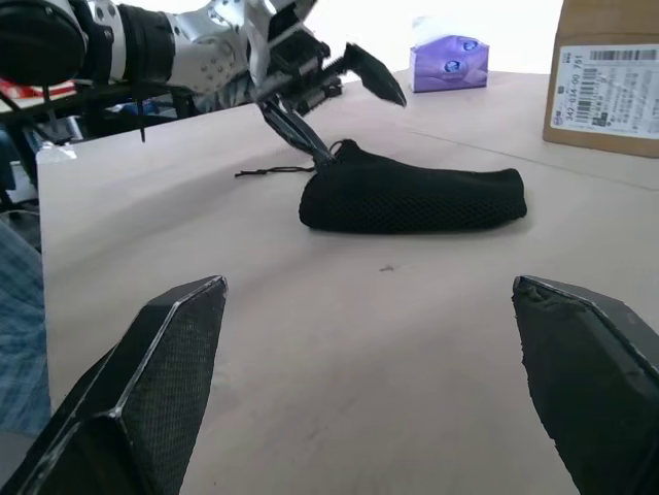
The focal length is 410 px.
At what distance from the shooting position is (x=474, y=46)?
1.938ft

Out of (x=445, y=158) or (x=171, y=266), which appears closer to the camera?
(x=171, y=266)

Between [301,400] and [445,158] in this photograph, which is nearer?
[301,400]

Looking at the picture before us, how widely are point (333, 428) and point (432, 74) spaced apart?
0.58 m

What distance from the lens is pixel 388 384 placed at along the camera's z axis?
0.545 feet

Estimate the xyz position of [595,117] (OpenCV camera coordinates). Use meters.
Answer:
(0.238, -0.117, 0.358)

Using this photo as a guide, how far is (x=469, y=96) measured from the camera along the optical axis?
1.876 ft

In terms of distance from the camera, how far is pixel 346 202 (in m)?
0.27

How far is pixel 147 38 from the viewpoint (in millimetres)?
307

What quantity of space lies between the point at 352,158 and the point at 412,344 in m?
0.17

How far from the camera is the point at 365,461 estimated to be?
0.456ft

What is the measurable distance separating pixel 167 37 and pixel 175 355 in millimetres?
324

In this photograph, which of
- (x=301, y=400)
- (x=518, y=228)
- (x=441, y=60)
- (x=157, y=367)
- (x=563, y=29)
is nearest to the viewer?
(x=157, y=367)

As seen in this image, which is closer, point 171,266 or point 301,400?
point 301,400

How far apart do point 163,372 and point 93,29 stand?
30.5 cm

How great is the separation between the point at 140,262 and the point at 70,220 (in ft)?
0.43

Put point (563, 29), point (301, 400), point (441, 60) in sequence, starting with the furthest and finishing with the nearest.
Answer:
point (441, 60), point (563, 29), point (301, 400)

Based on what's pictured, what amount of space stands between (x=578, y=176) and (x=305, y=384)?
28.8cm

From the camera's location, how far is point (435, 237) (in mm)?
262

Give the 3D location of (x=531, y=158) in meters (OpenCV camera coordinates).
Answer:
(0.186, -0.082, 0.370)

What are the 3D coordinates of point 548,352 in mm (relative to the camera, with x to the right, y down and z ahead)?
(45, 21, 82)

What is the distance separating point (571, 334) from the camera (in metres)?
0.07

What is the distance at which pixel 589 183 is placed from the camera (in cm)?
31.6
